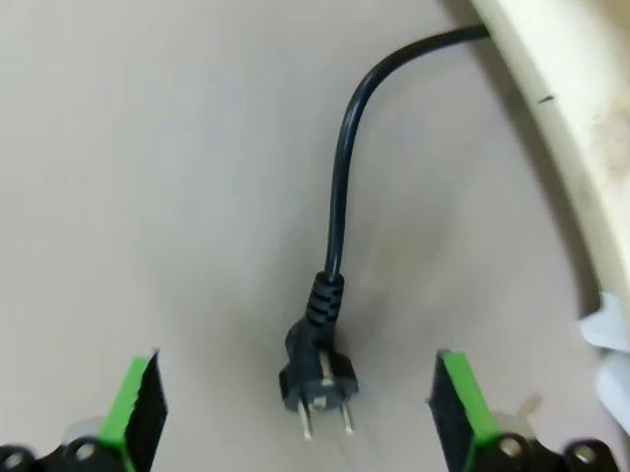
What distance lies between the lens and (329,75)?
0.768 feet

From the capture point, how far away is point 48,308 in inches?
9.81

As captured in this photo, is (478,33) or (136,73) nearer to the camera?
(478,33)

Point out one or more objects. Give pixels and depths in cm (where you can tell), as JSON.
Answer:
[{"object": "wooden shelf", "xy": [588, 95], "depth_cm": 16.2}, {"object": "cable", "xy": [348, 149]}]

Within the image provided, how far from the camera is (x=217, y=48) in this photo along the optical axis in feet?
0.772

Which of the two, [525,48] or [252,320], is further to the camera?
[252,320]

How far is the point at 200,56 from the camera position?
0.236 meters

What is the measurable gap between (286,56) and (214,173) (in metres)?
0.068

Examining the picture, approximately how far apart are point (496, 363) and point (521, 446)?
15.8 centimetres

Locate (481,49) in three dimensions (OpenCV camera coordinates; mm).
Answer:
(85, -93, 229)

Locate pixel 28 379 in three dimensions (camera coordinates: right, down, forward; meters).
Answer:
(-0.170, 0.087, 0.253)

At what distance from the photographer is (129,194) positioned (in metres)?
0.243

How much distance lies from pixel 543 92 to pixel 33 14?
271 millimetres

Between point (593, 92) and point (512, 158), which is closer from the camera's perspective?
point (593, 92)

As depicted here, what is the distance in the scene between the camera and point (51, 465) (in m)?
0.088

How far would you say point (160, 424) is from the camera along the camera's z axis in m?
0.127

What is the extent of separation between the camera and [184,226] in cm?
24.3

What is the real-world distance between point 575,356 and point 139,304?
235 millimetres
